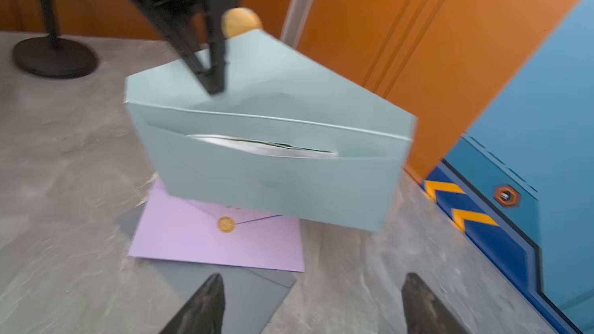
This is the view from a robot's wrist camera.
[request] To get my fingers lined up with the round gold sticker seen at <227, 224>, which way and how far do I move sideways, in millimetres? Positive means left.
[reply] 124
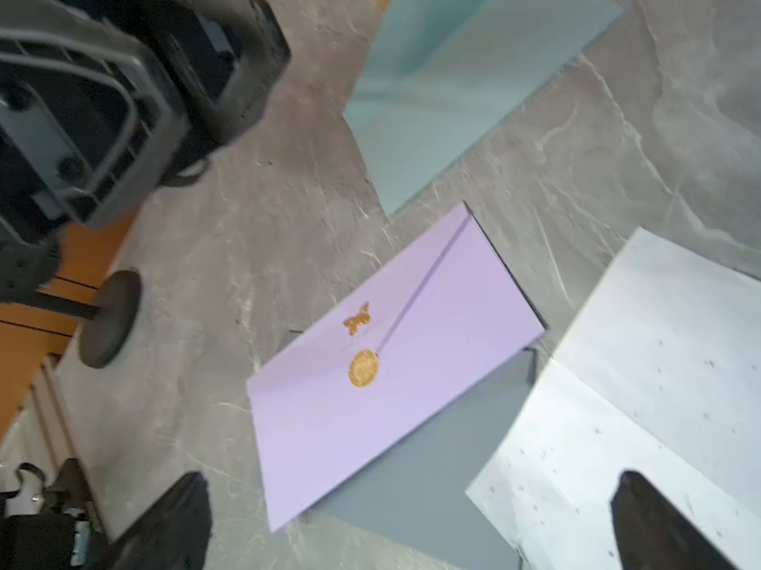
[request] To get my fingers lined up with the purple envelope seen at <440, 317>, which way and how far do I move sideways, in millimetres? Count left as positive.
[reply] -18
